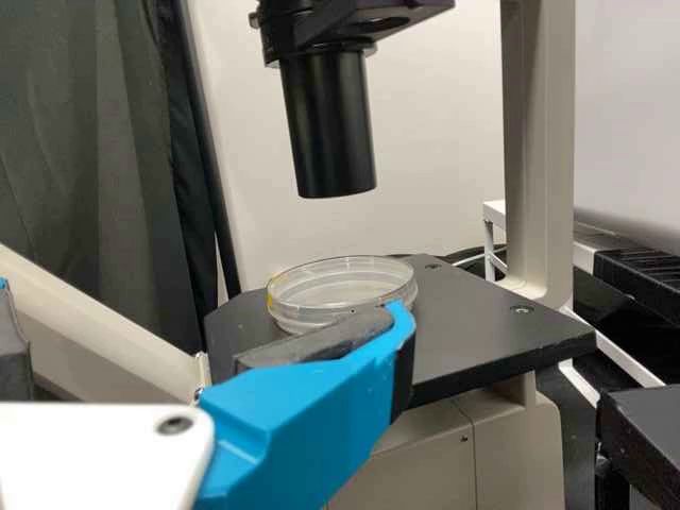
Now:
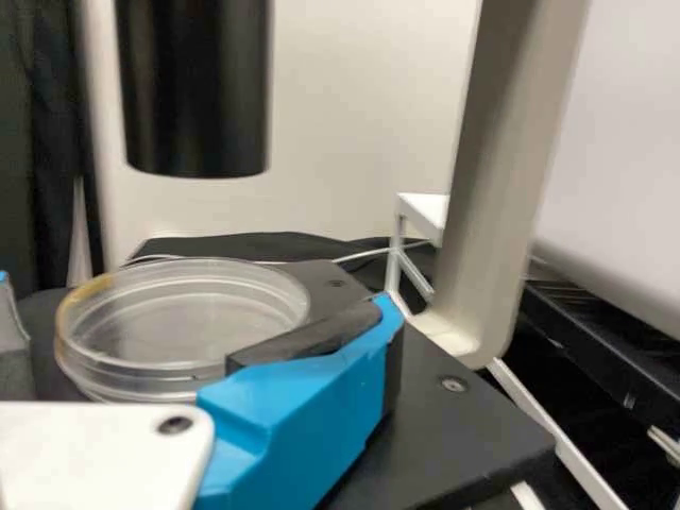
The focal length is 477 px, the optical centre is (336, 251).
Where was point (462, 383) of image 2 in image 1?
[529, 308]
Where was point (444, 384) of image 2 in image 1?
[516, 310]
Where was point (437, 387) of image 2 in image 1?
[510, 312]
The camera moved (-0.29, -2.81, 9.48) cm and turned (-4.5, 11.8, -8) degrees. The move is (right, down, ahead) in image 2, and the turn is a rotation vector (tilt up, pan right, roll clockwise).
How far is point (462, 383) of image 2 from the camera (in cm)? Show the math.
Same point in image 1: (529, 308)
Lens distortion: small
Without the rotation = (529, 308) rotated by (4.5, -11.8, 8) degrees = (415, 286)
Disparity in y = 286 - 383 = -97 px
Pixels from centre = 286 - 251 = 35 px
Depth = (focal length * move down - pixels from centre * move ahead) / disparity = (477 * (-2.81) - 35 * 9.48) / (-97) = (-1340.37 - 331.8) / (-97) = -1672.17 / (-97) = 17.2 cm
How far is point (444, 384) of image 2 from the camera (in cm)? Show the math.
Same point in image 1: (516, 310)
Lens distortion: small
Without the rotation = (516, 310) rotated by (4.5, -11.8, 8) degrees = (403, 287)
Disparity in y = 287 - 384 = -97 px
Pixels from centre = 287 - 251 = 36 px
Depth = (focal length * move down - pixels from centre * move ahead) / disparity = (477 * (-2.81) - 36 * 9.48) / (-97) = (-1340.37 - 341.28) / (-97) = -1681.65 / (-97) = 17.3 cm
